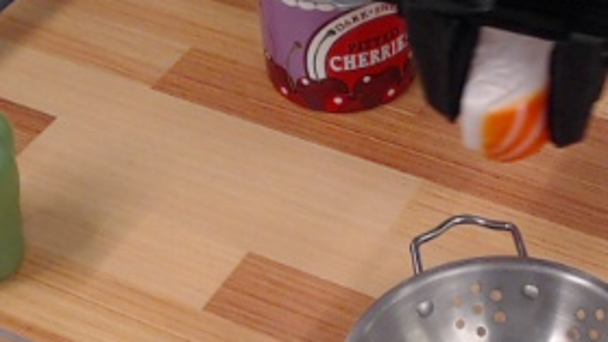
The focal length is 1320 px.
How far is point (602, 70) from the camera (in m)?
0.39
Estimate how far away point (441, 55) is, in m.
0.41
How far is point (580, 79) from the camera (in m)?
0.40
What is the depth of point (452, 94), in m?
0.42
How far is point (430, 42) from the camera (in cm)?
40.6
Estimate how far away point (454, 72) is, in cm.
42.1
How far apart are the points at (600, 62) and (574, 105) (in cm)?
2.2
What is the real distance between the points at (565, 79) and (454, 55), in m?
0.04
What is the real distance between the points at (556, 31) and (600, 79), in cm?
2.0
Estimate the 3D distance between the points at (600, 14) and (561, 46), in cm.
1.5
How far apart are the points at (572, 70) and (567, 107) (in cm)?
1.7
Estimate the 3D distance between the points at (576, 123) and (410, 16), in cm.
6.1
